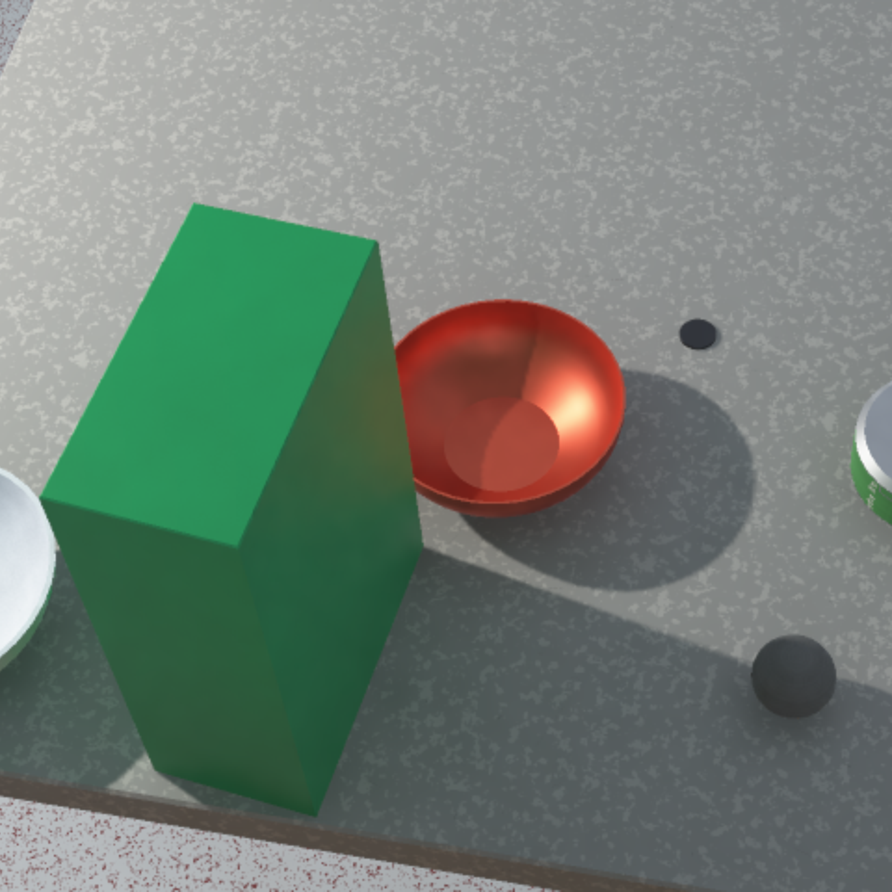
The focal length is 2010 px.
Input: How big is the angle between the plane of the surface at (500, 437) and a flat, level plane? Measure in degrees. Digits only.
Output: 0
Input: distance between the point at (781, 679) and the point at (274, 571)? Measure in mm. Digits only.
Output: 269
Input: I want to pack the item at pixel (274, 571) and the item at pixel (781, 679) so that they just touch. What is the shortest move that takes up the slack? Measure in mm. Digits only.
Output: 179
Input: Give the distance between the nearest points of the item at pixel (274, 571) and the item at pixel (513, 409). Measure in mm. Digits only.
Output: 9
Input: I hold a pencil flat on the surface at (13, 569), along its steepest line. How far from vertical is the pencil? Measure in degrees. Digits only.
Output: 50
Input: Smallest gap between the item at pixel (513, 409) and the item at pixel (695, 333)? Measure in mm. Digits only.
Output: 61
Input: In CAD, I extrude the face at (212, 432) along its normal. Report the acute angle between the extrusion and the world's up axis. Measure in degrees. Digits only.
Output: 0
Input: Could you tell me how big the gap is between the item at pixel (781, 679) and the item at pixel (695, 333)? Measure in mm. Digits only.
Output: 196
